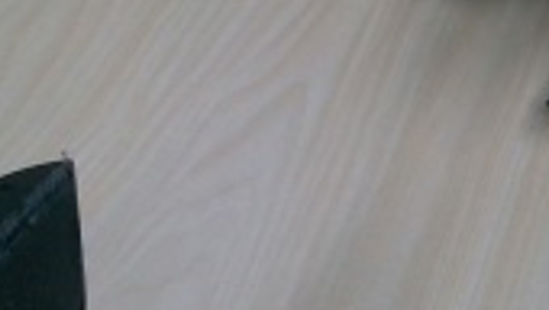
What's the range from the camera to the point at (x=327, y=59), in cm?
The point at (x=327, y=59) sits about 32.7 centimetres away.
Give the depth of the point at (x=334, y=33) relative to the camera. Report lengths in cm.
I'd say 33.8 centimetres.
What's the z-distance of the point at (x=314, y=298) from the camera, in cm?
Depth: 25.4 centimetres.
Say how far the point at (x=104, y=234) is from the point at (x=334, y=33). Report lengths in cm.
It's about 14.6 centimetres.
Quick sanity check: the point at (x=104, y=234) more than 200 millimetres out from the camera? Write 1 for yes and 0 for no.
1
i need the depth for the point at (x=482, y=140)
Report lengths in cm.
It's roughly 29.9 centimetres from the lens.
